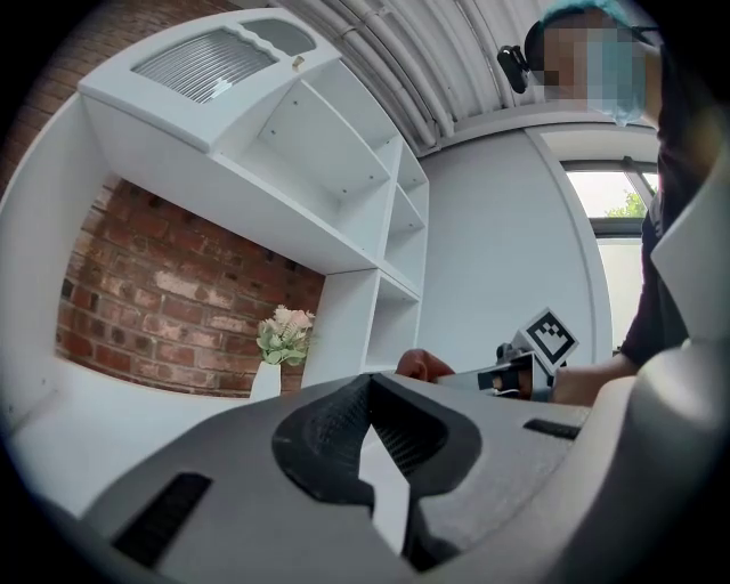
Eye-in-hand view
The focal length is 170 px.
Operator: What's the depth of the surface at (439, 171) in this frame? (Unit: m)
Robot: The surface at (439, 171) lies at roughly 1.228 meters from the camera.
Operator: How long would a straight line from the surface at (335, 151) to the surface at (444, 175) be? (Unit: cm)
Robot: As the crow flies, the surface at (335, 151) to the surface at (444, 175) is 117.4 centimeters.
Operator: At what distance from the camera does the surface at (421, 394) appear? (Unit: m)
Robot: The camera sees the surface at (421, 394) at a depth of 0.077 meters.
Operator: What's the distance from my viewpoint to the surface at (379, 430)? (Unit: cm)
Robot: The distance from the camera to the surface at (379, 430) is 9.3 centimeters.
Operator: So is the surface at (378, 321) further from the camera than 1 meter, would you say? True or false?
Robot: False
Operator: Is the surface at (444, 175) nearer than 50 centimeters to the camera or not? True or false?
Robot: False
